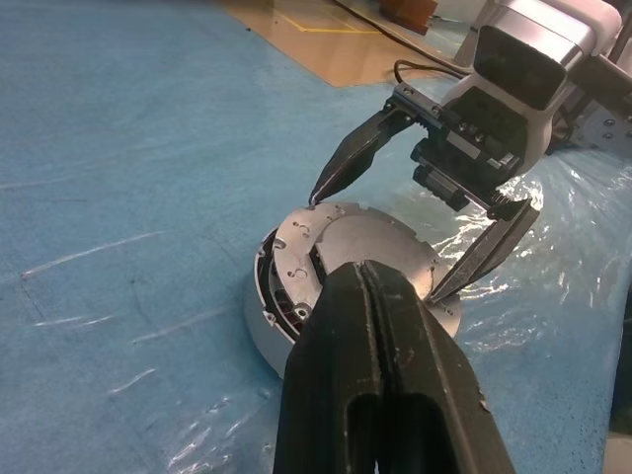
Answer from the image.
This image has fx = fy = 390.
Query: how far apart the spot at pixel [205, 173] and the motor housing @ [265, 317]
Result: Just about 13.7 cm.
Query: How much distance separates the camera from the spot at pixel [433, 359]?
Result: 6.4 cm.
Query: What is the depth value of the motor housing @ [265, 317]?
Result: Roughly 15.6 cm from the viewpoint.
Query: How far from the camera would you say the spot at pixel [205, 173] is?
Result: Roughly 25.7 cm.
